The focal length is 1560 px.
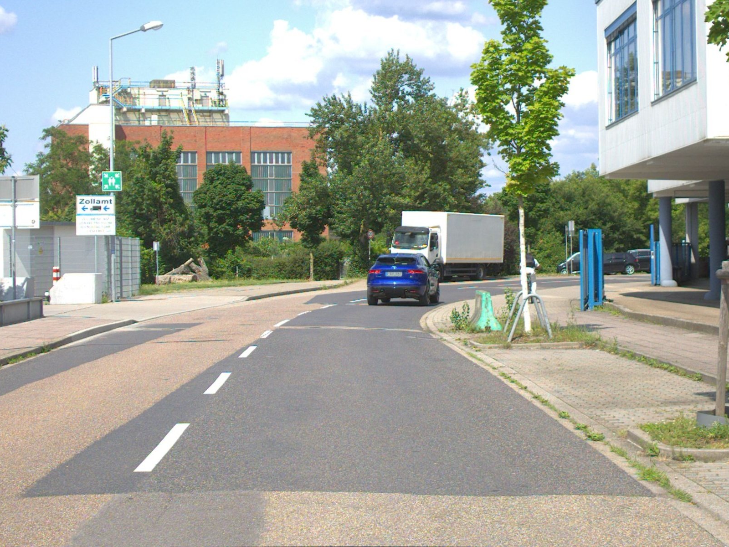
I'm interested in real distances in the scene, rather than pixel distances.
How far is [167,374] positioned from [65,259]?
34400 millimetres

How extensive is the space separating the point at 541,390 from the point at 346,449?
20.1 ft

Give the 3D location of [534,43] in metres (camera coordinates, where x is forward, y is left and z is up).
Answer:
(26.23, -2.86, 3.83)

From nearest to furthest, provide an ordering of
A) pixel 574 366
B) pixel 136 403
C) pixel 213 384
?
pixel 136 403 < pixel 213 384 < pixel 574 366

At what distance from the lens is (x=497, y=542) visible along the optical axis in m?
8.04

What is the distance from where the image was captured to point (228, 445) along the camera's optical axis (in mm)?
11885

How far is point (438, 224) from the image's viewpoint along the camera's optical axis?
7805 centimetres

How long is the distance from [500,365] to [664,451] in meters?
10.0

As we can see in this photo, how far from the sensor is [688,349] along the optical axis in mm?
22950

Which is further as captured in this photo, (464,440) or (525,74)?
(525,74)

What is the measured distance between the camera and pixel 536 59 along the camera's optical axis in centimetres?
2586

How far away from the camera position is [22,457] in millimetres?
11272

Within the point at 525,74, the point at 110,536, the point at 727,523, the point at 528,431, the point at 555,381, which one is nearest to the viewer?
the point at 110,536

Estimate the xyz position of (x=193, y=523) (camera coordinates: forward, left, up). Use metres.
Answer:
(8.41, 0.92, -1.33)

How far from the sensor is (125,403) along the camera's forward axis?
1544 centimetres

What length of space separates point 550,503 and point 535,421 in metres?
4.78

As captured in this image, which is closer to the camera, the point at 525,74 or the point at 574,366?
the point at 574,366

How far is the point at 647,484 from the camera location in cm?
1041

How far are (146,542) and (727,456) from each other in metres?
5.03

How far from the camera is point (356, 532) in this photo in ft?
26.8

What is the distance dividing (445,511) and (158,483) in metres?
2.04

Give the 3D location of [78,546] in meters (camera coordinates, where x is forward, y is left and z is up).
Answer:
(7.65, 1.41, -1.33)

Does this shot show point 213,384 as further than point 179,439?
Yes
